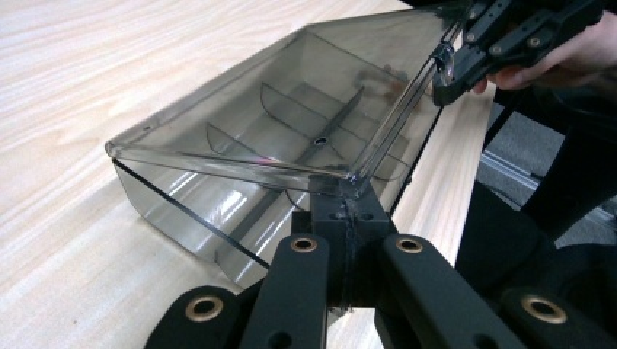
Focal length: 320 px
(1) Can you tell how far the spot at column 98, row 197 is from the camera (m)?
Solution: around 0.179 m
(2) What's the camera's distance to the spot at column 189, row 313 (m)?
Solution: around 0.056 m
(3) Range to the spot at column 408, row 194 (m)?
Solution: around 0.231 m
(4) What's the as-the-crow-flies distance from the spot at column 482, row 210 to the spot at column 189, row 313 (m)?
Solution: around 0.370 m
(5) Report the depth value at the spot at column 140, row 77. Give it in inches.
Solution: around 9.8 in
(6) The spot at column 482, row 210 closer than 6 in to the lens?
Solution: no
